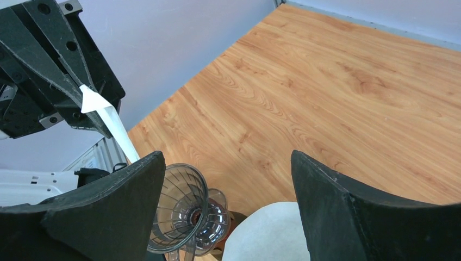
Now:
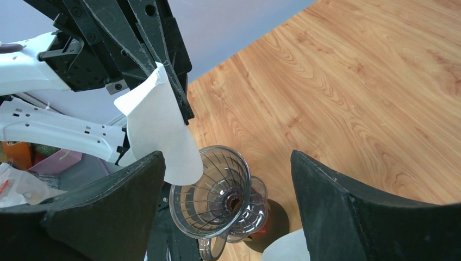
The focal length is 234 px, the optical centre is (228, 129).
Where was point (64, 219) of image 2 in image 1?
on the gripper
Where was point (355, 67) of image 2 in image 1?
[286, 82]
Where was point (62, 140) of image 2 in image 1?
[4, 195]
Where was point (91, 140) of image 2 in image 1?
[39, 189]
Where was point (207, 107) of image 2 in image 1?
[162, 139]
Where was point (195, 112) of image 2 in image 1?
[151, 146]
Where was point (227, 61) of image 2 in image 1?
[176, 94]
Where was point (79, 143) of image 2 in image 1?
[24, 195]
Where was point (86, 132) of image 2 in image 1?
[33, 182]
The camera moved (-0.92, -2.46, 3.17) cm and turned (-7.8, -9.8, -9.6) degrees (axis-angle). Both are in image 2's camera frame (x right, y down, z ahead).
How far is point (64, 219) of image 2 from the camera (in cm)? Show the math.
Match in image 1: it moves with the camera, so can't triangulate
Depth ≈ 6.0 cm
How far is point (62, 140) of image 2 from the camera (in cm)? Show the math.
Match in image 1: (4, 195)
Lens distortion: small
Corrected for the turn = (4, 195) rotated by (7.8, 9.8, 9.6) degrees = (69, 126)
Disparity in y = 126 - 140 = -14 px
Pixels from centre = 126 - 129 = -3 px
Depth = (focal length · move down - pixels from centre · move ahead) / disparity = (234 · (-2.46) - (-3) · 3.17) / (-14) = (-575.64 - (-9.51)) / (-14) = -566.13 / (-14) = 40.4 cm
